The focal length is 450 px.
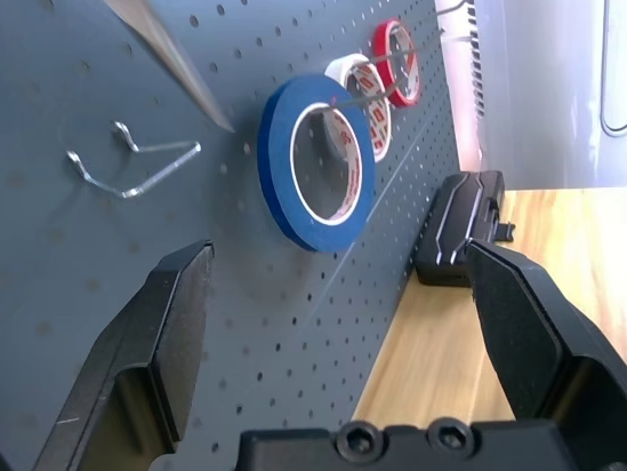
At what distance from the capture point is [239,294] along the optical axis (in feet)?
0.851

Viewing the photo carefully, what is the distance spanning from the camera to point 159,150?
21.0 centimetres

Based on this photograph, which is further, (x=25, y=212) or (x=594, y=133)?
(x=594, y=133)

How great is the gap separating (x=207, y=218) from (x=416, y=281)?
0.330m

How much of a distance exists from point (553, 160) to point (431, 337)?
707 millimetres

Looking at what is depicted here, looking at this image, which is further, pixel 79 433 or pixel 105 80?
pixel 105 80

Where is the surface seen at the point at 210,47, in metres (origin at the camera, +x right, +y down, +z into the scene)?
(-0.054, -0.099, 0.240)

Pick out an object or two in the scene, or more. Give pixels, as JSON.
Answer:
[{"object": "blue tape roll", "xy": [311, 162]}, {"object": "bare wire hook", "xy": [129, 192]}]

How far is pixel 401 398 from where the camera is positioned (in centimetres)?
39.8

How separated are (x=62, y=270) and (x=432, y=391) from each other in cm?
32.7

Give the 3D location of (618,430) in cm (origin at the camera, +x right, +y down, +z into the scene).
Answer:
(5.2, 3.3, 7.3)

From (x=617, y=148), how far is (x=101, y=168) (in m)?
1.031

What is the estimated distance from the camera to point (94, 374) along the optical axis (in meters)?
0.077

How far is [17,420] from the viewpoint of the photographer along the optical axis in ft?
0.517

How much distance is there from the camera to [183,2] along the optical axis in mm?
223

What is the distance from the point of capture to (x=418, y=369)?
1.368 ft

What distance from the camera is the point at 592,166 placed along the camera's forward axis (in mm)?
939

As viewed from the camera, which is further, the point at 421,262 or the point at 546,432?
the point at 421,262
